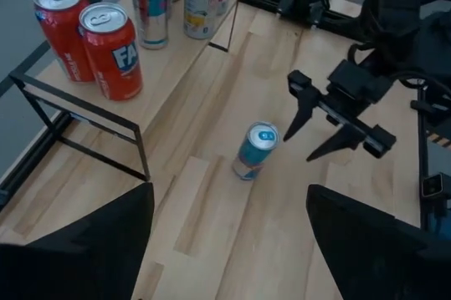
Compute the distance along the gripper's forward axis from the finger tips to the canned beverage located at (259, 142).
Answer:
30.0 centimeters.
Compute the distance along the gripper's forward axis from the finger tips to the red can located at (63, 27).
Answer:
25.9 centimeters.
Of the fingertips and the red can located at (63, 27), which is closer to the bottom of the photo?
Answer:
The fingertips.
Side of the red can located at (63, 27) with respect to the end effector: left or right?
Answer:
Left.
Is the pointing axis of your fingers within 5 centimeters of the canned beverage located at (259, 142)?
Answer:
Nope.
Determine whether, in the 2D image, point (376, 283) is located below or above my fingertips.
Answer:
Below.
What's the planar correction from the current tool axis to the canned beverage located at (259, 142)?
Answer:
6.1 centimeters right, then 7.2 centimeters down.
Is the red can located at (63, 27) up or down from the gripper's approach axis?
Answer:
Up.
